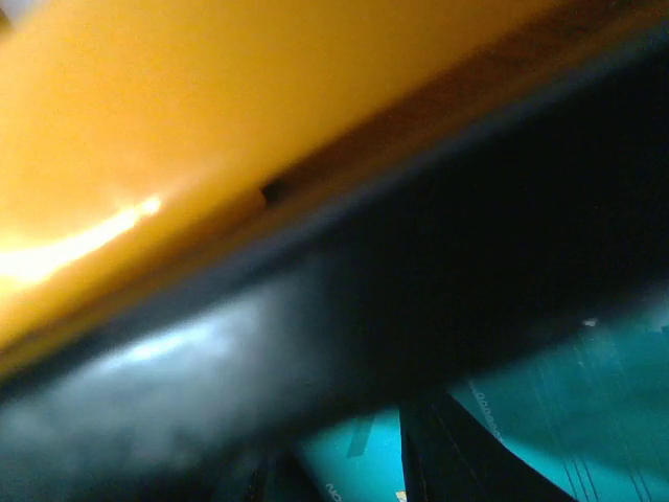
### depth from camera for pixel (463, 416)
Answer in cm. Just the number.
6.9

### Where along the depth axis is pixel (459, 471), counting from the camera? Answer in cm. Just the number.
5.9

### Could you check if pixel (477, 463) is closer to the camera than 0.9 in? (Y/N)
N

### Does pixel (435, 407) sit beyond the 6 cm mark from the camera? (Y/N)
Y

